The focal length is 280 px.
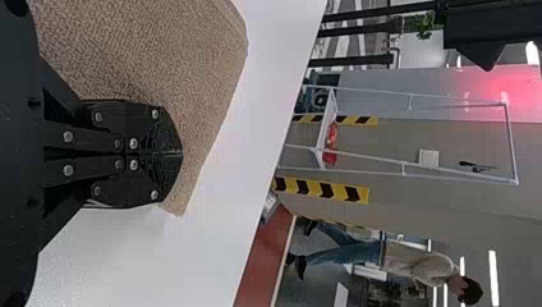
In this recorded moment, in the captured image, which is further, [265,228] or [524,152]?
[265,228]

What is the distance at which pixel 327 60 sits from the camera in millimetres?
2045

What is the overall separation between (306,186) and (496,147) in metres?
1.292

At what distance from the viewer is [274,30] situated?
40.1cm

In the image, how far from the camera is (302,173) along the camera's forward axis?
2.167 metres

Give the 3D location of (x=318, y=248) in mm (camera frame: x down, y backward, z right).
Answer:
(1457, -4186, 662)

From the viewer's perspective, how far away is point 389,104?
7.372 feet

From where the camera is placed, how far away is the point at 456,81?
219.0 cm

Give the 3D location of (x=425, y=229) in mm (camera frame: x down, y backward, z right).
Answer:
(601, -2145, 1166)

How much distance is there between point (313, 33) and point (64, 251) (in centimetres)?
52.5

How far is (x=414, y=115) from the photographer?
213.7 centimetres

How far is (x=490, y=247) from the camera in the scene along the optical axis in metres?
2.096

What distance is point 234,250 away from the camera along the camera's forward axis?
352 millimetres

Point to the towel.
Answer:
[154, 58]

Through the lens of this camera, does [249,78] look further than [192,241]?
Yes

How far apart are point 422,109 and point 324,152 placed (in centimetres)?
78.9

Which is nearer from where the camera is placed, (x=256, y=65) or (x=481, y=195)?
(x=256, y=65)

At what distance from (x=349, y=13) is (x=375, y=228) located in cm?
177.2
